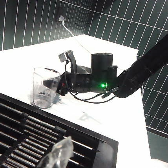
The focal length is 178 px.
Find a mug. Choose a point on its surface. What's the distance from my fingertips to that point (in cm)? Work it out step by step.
Where the fingertips would meet: at (48, 165), depth ≈ 9.5 cm
Mug: at (44, 87), depth ≈ 48.5 cm
Ahead = object depth - fingertip depth = 48.5 - 9.5 = 39.0 cm
Right of the fingertips ≈ -5.0 cm
Down from the fingertips ≈ -5.7 cm
Distance = √(ahead² + right² + down²) = √(39.0² + (-5.0)² + (-5.7)²) = 39.7 cm
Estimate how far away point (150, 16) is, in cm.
167.5
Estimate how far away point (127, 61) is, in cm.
139.4
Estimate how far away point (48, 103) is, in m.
0.521
